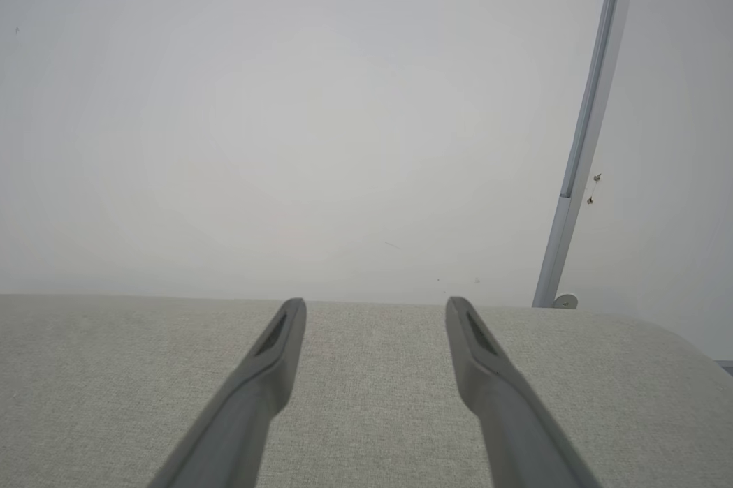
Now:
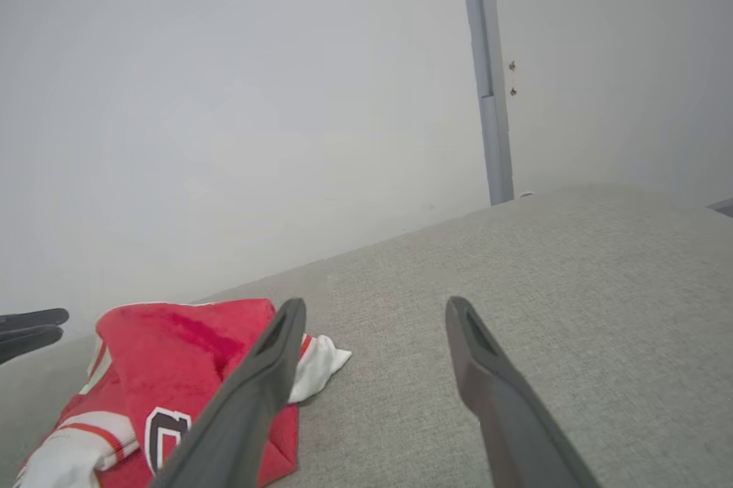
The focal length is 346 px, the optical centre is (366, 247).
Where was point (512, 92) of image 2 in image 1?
[589, 201]
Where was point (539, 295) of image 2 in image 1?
[579, 438]
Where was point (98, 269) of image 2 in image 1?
[151, 235]
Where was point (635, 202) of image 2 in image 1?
[685, 363]
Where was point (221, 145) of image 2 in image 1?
[305, 164]
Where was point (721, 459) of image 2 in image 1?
out of view
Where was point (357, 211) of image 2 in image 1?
[406, 263]
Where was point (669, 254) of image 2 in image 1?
[709, 438]
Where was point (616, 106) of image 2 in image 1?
[682, 244]
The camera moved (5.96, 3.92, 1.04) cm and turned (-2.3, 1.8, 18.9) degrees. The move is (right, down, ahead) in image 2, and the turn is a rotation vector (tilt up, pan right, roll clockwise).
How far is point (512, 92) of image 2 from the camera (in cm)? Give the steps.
Same point in image 1: (589, 201)
Lens distortion: small
Corrected for the turn = (589, 201) rotated by (2.3, -1.8, -18.9) degrees = (548, 120)
Disparity in x = 548 − 512 = 36 px
Pixels from centre = 548 − 366 = 182 px
Depth = (focal length × move right − pixels from centre × move ahead) ÷ disparity = (346 × 5.96 − 182 × 1.04) ÷ 36 = (2062.16 − 189.28) ÷ 36 = 1872.88 ÷ 36 = 52.0 cm
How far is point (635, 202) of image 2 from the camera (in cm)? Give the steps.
Same point in image 1: (685, 363)
Lens distortion: too large to triangulate
Depth by eye ≈ 32.6 cm
